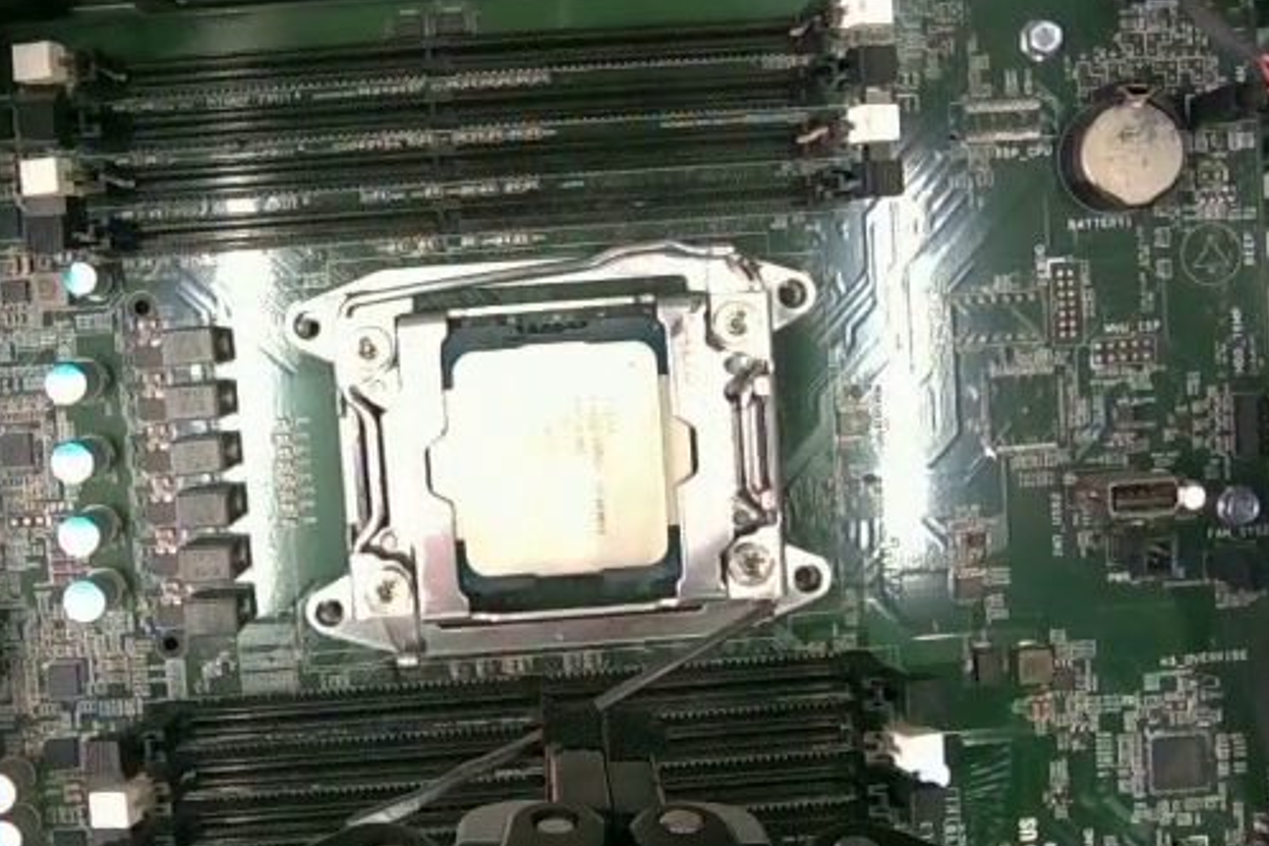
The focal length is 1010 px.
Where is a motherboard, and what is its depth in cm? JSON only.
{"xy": [256, 403], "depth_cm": 19.8}
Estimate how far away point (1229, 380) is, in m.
0.20
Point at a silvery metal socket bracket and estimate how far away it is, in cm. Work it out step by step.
Position in the image: (561, 454)
Opposite edges: (343, 468), (774, 432)
Span in the image = √((774 − 343)² + (468 − 432)²) = 433 px
Actual span ≈ 8.4 cm
Distance from the camera = focal length × actual span / span in the image = 1010 × 8.4 / 433 = 19.6 cm
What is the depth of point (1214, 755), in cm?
20.5
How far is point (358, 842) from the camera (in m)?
0.10
